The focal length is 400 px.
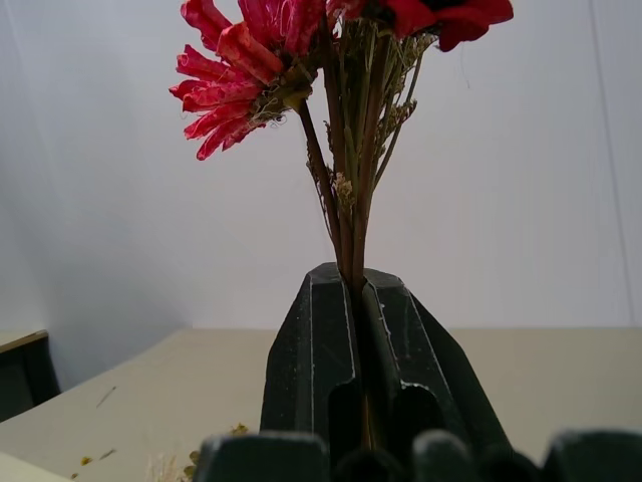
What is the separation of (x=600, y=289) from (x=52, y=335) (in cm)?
130.1

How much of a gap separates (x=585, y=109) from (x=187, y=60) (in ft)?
1.677

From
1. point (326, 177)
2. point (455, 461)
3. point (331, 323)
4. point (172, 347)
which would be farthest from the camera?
point (172, 347)

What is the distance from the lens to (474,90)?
50.9cm

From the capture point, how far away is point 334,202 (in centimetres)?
8.9

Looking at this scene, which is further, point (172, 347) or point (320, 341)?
point (172, 347)

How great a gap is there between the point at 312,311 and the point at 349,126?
41mm

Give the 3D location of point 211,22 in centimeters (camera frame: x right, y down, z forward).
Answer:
(-2.5, -5.1, 9.3)

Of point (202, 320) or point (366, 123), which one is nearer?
point (366, 123)

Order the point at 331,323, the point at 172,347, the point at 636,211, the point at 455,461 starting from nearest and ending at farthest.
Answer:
1. the point at 455,461
2. the point at 331,323
3. the point at 636,211
4. the point at 172,347

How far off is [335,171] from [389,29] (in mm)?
30

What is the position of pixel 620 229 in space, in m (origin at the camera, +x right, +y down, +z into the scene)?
(0.362, -0.012, 0.465)

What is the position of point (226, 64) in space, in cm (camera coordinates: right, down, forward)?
(-2.2, -4.2, 9.5)

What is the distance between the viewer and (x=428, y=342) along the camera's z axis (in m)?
0.065

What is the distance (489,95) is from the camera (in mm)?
503

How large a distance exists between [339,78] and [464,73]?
19.67 inches

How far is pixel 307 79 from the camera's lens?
8.8 centimetres

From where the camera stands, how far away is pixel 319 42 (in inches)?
3.30

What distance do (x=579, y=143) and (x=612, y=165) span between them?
0.044 meters

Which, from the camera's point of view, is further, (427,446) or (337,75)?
(337,75)

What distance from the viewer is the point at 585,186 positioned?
1.552 ft

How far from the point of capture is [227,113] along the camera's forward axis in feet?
0.322

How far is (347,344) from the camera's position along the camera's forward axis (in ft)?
0.209
